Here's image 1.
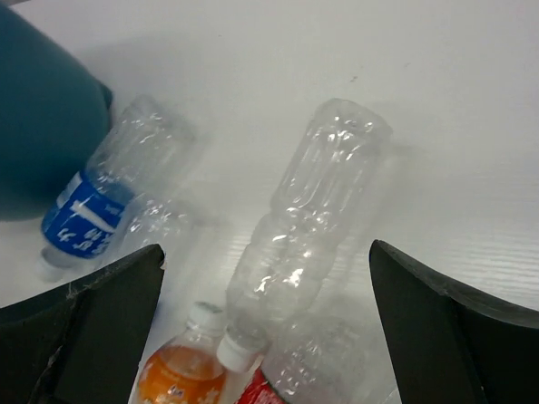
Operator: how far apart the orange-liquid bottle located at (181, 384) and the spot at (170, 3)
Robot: 42.1 cm
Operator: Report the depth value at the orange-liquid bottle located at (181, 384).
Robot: 25.4 cm
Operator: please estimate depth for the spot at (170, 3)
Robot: 43.9 cm
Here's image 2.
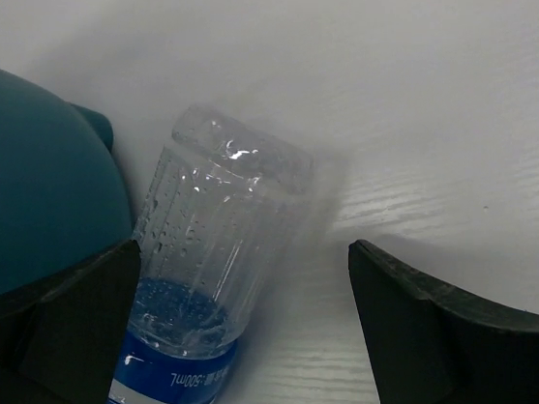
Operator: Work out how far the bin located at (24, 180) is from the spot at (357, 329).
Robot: 16.0 cm
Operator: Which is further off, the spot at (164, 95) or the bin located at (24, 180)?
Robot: the spot at (164, 95)
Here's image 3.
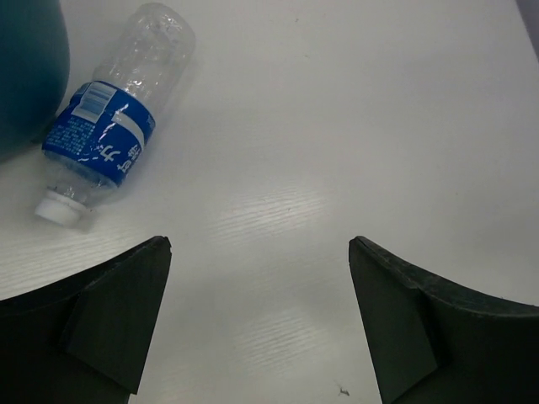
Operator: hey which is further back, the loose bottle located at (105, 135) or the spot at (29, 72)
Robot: the loose bottle located at (105, 135)
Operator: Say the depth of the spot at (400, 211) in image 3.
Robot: 40.6 cm
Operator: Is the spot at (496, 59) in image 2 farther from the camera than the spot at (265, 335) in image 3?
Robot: no
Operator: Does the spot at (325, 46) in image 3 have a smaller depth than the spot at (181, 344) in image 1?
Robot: no
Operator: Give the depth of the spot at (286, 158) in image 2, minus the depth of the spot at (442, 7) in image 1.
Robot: -12.0 cm
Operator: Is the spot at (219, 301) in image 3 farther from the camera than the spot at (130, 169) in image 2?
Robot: yes
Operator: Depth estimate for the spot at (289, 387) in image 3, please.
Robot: 32.0 cm
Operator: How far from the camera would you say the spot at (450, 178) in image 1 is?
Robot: 26.8 cm
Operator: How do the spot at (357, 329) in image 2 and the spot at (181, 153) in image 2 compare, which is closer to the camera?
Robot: the spot at (357, 329) in image 2
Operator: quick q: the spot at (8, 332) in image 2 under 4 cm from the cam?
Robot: no
